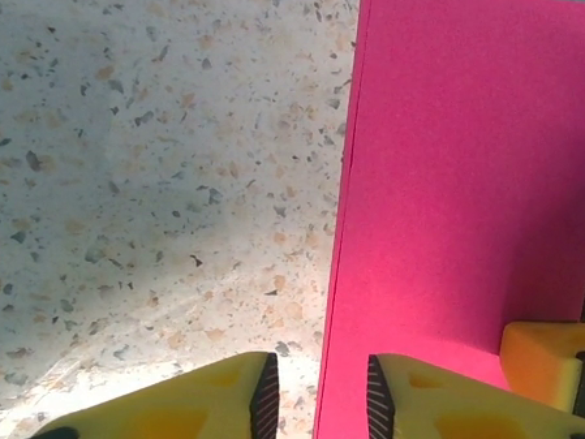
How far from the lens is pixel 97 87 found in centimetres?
10.0

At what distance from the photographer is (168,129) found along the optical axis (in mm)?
108

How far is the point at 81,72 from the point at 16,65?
1.1 centimetres

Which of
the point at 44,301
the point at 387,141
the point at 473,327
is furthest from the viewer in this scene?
the point at 473,327

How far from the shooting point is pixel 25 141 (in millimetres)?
97

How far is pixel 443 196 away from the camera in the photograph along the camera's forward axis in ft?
0.46

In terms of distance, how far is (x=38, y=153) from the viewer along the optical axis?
3.87 inches

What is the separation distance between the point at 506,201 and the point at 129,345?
4.28 inches

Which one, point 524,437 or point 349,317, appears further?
point 349,317

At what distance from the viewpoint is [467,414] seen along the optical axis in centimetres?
7.1

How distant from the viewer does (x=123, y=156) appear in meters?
0.10

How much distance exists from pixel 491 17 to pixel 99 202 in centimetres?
11.1

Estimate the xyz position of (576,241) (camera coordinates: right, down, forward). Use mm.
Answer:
(90, 7, 156)

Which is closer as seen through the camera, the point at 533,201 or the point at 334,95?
the point at 334,95

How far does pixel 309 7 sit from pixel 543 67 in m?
0.07

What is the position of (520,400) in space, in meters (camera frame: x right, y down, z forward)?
(0.032, 0.026, 0.072)

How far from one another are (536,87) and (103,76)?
115 mm

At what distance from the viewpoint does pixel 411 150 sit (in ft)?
0.44

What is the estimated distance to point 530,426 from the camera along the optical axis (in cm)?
6.5

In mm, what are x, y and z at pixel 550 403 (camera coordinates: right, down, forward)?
(64, 46, 125)

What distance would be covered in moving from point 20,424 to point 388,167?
10.2cm

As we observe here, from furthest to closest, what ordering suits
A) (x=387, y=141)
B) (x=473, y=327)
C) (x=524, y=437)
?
1. (x=473, y=327)
2. (x=387, y=141)
3. (x=524, y=437)

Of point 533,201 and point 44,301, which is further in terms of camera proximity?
point 533,201
